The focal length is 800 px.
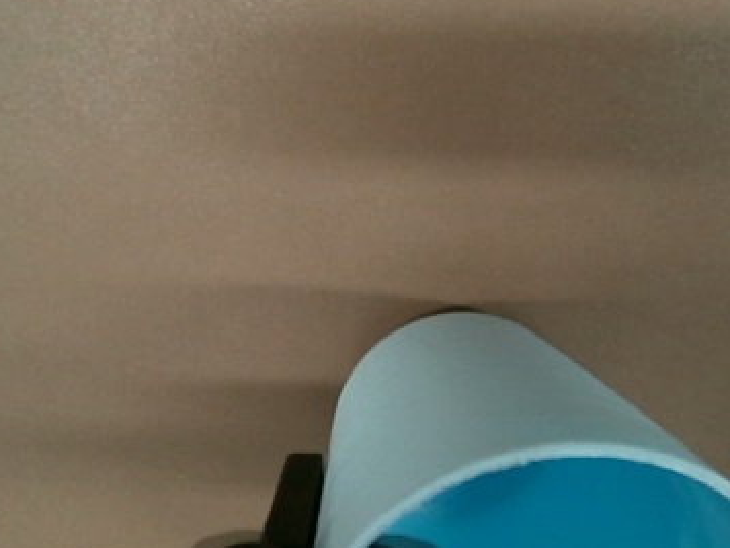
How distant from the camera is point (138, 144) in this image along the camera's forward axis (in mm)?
180

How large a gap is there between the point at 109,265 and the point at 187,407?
3.9 cm

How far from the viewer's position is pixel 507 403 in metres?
0.127

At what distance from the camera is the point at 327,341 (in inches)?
7.54

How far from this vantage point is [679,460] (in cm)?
11.4

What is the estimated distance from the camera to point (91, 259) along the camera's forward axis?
0.615 feet

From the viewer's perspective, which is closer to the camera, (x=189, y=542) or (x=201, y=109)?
(x=201, y=109)

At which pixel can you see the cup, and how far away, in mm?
(534, 432), 115 mm

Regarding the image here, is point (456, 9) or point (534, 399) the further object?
point (456, 9)

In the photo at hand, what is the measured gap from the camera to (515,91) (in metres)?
0.175

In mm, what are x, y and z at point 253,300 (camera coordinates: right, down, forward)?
(-26, 6, 189)

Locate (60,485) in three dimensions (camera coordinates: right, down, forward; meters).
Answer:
(-0.076, 0.053, 0.203)

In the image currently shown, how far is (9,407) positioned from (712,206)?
175 millimetres

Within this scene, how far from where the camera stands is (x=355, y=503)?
0.398 ft

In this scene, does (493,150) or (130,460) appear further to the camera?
(130,460)

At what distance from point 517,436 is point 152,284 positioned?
0.345 feet

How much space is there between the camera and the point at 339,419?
177mm

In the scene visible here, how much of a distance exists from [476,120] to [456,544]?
0.102m
